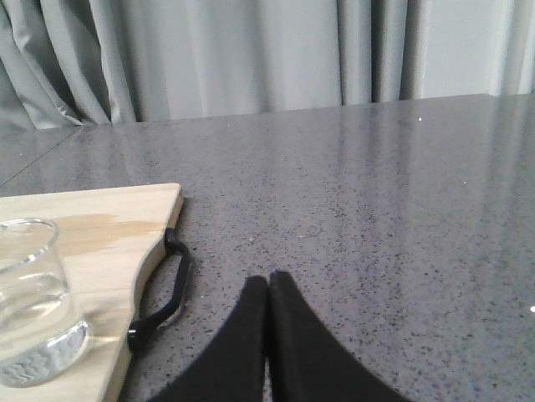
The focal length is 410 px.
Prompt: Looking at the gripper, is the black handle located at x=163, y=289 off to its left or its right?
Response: left

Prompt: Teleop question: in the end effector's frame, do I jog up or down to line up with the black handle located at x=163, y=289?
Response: down

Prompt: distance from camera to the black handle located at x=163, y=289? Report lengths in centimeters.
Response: 26.8 cm

